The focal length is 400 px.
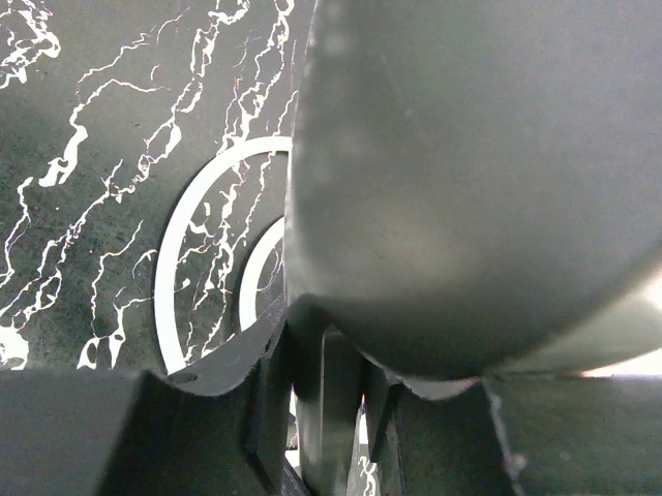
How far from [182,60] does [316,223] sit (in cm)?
34.3

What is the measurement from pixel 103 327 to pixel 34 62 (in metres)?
0.189

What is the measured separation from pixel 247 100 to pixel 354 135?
1.201 ft

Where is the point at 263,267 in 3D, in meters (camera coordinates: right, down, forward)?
(-0.068, 0.015, 0.394)

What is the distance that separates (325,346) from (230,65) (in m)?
0.373

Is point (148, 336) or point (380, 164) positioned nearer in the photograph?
point (380, 164)

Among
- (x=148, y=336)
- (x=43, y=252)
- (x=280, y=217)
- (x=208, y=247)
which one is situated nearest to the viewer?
(x=43, y=252)

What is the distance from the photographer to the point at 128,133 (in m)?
0.313

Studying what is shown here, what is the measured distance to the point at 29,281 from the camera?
0.856 ft

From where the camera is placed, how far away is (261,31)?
1.367 ft

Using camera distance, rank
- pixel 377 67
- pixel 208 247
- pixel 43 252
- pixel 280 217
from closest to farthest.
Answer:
pixel 377 67, pixel 43 252, pixel 208 247, pixel 280 217

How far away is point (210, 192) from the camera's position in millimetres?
360

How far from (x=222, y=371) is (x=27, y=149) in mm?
280

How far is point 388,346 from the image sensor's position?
0.069m

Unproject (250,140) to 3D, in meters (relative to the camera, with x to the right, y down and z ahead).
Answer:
(-0.080, -0.110, 0.394)

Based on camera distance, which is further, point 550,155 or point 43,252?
point 43,252

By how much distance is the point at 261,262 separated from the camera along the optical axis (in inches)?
15.21

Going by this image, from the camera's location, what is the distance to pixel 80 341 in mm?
279

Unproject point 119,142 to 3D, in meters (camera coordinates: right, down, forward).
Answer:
(-0.164, -0.084, 0.308)

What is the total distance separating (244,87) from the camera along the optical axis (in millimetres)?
396

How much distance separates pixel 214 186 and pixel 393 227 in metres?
0.327

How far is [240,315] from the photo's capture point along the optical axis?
36.7 cm
